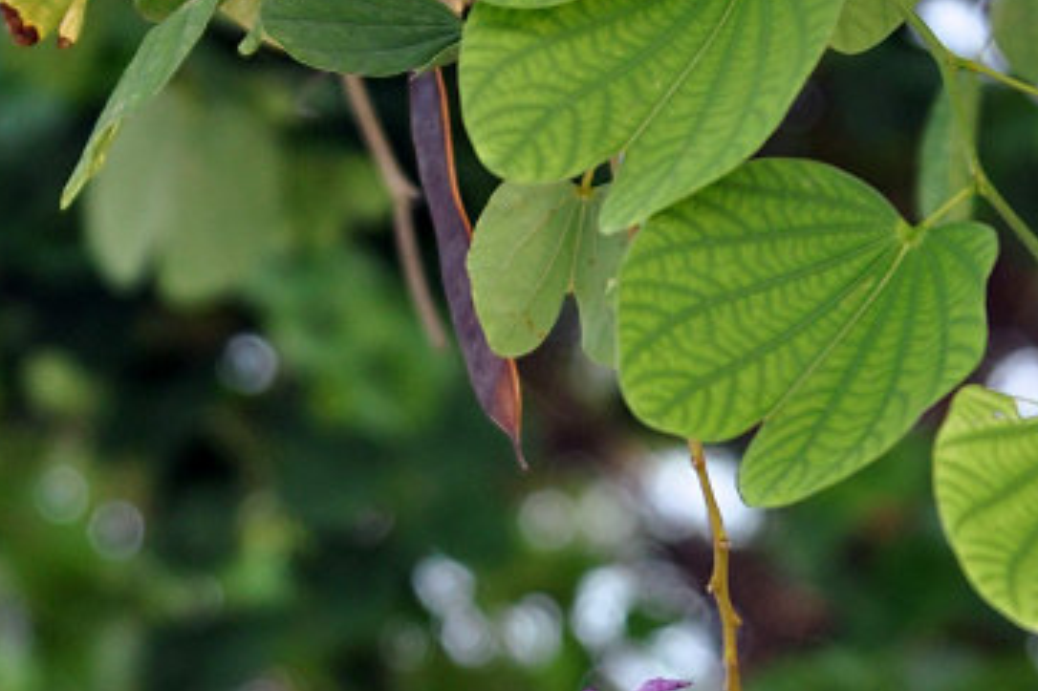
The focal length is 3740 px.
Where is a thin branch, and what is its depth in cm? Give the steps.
Location: (397, 210)
Endpoints: (354, 73), (440, 348)
Span in the image = sqrt((440 - 354)^2 + (348 - 73)^2) = 288 px
True span: about 10.4 cm
Depth = focal length * true span / span in the image = 3740 * 10.4 / 288 = 135.1 cm
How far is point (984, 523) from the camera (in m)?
1.014
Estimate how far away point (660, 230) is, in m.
1.035
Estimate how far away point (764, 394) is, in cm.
103.8
